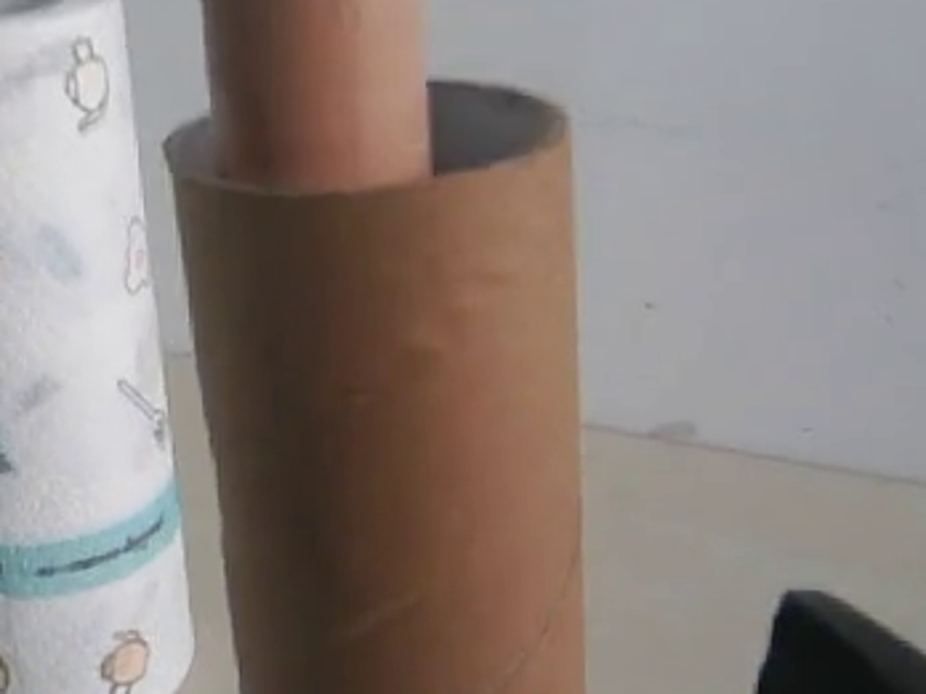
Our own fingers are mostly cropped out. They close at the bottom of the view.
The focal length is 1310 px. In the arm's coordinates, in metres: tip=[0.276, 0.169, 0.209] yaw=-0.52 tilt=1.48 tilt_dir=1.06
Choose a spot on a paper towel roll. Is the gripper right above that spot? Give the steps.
Paper towel roll: pixel (22, 347)
Going straight down, the gripper lands: below the image
Gap right in the image ≈ -0.094 m
Gap up in the image ≈ 0.257 m
Image right, in the arm's axes = (cos(yaw), sin(yaw)) = (cos(-0.52), sin(-0.52)) = (0.868, -0.497)
Image up, in the arm's axes = (-sin(yaw), cos(yaw)) = (0.497, 0.868)
Move = gap right × image right + gap up × image up = -0.094 × (0.868, -0.497) + 0.257 × (0.497, 0.868) = (0.046, 0.270) m
Goal = tip + move = (0.276, 0.169) + (0.046, 0.270) = (0.322, 0.439) m
Length of the move = √(0.046² + 0.270²) = 0.274 m
Lined up (within 0.02 m)? 0.274 ≥ 0.02, so no
